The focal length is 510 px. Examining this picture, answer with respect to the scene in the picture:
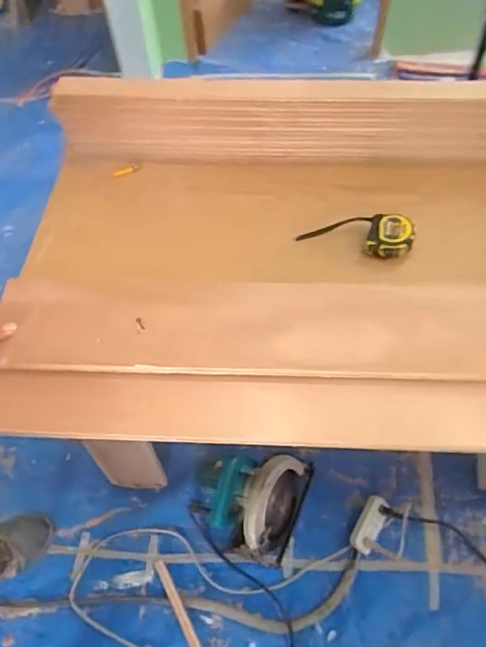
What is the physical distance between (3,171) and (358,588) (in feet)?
6.14

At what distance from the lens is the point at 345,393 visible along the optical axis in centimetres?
64.1

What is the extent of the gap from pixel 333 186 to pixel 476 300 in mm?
325

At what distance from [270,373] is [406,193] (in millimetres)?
434

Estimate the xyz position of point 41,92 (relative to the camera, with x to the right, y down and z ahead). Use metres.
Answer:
(-0.852, -0.976, 2.148)

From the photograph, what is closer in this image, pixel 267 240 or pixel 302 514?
pixel 267 240

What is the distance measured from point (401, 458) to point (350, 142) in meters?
0.72

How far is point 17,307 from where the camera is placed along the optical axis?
70.2 cm

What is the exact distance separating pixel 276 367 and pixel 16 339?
1.147 feet

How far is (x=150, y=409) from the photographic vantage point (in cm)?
64.5

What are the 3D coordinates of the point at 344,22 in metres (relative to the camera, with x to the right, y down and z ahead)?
(0.497, -1.471, 2.486)

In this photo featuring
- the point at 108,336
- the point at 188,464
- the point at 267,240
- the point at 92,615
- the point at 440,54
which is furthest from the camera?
the point at 440,54

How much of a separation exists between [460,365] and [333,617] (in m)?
0.69

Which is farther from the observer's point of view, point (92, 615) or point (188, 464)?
point (188, 464)

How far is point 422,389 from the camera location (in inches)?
24.96

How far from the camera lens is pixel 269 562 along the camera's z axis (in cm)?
110.3

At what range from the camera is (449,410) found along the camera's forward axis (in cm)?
61.7

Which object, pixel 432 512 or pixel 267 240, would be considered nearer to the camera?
pixel 267 240

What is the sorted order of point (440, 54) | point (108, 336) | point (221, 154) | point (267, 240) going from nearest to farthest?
point (108, 336) → point (267, 240) → point (221, 154) → point (440, 54)

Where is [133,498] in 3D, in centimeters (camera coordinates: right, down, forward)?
(-25.9, 41.6, 120.6)

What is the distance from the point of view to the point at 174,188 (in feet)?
3.06

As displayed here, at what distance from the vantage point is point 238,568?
1108mm

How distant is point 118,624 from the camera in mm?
1058
